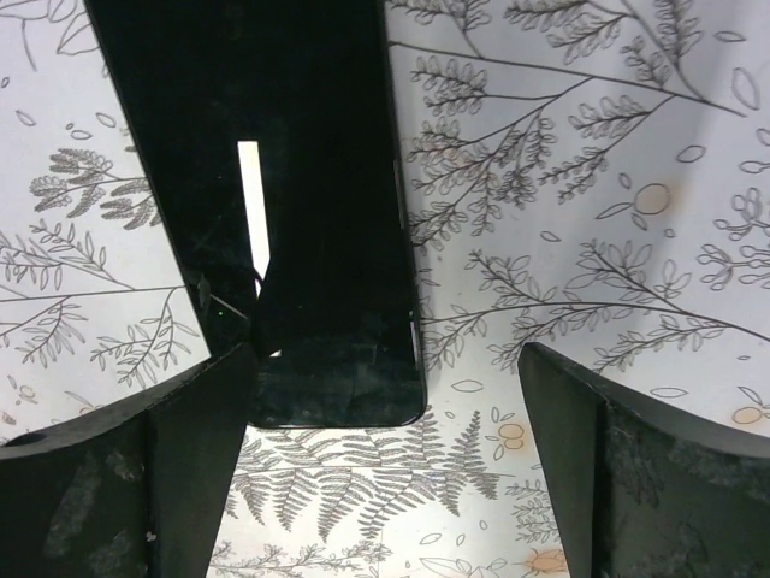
Which way should the end effector shift to line up with the phone at pixel (x=212, y=75), left or right?
Left.
how far do I still have to push forward to be even with the phone at pixel (x=212, y=75)
35 mm.
